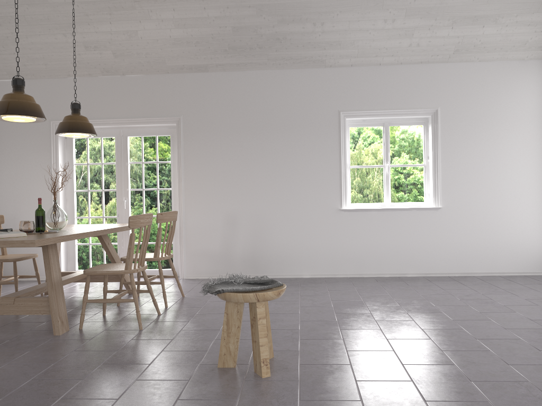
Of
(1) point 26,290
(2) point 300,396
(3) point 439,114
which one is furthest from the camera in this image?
(3) point 439,114

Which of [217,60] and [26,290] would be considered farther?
[217,60]

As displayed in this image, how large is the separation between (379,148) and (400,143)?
276 millimetres

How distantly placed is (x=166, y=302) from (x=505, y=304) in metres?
3.11

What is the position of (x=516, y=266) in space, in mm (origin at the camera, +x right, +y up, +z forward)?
(3016, -784, 5771)

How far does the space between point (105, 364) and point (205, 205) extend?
3.27 metres

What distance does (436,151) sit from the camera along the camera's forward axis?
583 cm

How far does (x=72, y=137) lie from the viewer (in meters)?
4.96

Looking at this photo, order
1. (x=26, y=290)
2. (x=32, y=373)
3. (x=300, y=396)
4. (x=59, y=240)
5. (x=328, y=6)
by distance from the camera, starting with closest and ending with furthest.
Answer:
1. (x=300, y=396)
2. (x=32, y=373)
3. (x=59, y=240)
4. (x=26, y=290)
5. (x=328, y=6)

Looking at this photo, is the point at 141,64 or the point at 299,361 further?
the point at 141,64

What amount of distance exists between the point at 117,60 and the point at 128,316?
336 cm

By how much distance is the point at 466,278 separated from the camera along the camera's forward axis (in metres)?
5.64

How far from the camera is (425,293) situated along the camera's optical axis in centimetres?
479

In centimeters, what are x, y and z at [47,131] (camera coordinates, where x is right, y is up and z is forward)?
(-292, 94, 613)

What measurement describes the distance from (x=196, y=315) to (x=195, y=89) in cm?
313

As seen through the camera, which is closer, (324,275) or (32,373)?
(32,373)

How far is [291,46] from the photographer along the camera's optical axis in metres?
5.64

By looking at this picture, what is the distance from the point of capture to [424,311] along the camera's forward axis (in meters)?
4.06

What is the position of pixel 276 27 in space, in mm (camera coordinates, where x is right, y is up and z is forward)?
(64, 2031, 5433)

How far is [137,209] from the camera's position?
6281mm

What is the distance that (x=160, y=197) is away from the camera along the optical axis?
626cm

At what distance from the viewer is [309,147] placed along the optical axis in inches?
233

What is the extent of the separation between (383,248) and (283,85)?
7.88 feet
